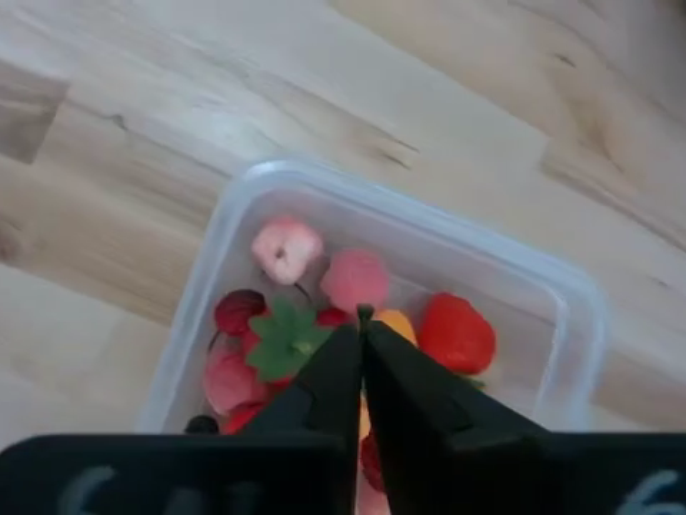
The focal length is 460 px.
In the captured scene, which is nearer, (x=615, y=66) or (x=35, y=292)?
(x=35, y=292)

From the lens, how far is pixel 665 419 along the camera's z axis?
30.6 cm

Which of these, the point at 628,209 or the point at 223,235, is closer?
the point at 223,235

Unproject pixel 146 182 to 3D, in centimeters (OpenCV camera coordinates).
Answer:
(-9.0, -3.4, 20.7)

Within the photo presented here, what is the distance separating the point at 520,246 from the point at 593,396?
10.8 centimetres

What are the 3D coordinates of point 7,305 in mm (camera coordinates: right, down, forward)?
(-147, 21, 192)

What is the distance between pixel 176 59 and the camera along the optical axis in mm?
209

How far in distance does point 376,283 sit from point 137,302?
110 millimetres

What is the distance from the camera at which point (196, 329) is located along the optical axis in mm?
214

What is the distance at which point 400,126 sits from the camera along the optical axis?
0.243 metres

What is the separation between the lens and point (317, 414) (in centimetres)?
6.3

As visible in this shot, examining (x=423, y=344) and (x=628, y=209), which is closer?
(x=423, y=344)

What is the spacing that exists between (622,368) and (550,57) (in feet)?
0.627

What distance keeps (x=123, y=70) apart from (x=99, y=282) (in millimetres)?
96

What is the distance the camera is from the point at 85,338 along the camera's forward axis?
0.664 ft

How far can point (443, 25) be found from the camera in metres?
0.247

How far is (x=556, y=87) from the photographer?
0.886ft

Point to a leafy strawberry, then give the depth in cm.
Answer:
(279, 341), 19.0 cm
